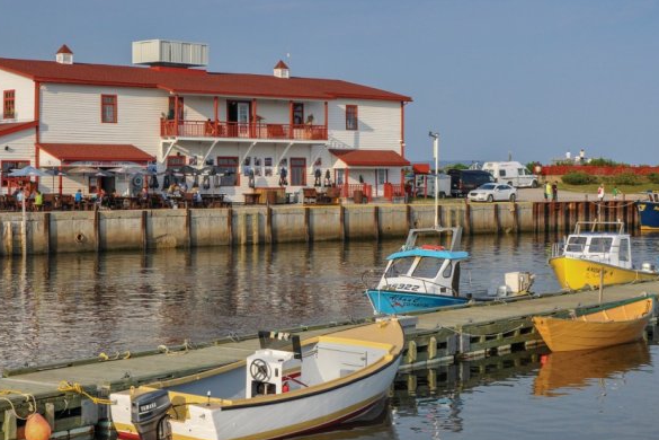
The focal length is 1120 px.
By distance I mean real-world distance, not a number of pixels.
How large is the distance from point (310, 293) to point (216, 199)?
74.8 feet

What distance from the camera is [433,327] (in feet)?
94.3

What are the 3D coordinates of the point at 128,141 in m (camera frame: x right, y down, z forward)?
(-11.86, -4.63, 66.07)

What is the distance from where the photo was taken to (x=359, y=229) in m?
65.7

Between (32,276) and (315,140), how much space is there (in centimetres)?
2849

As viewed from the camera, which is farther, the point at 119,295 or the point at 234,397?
the point at 119,295

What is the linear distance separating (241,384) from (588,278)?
19.9m

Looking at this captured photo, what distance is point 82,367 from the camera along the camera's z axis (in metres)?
23.5

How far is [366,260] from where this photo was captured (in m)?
55.6

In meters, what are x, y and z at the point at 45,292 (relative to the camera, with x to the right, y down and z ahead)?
(-10.61, 2.71, 41.92)

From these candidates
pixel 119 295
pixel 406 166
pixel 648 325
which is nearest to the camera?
pixel 648 325

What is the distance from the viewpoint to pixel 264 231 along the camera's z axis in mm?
61746

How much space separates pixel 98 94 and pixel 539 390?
44.4 metres

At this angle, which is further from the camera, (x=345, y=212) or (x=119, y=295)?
(x=345, y=212)

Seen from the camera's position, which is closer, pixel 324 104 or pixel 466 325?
pixel 466 325

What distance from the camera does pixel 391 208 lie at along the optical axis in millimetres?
67091

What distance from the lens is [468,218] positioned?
71.3 metres

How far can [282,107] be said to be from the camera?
72478mm

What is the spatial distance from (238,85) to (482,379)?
1855 inches

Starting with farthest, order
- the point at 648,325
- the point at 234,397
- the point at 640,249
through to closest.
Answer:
the point at 640,249 > the point at 648,325 > the point at 234,397

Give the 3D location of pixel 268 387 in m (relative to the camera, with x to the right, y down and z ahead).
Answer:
(-1.17, 3.20, 21.63)

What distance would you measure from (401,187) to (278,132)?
1003 cm

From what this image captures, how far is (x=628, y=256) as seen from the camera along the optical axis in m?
40.5
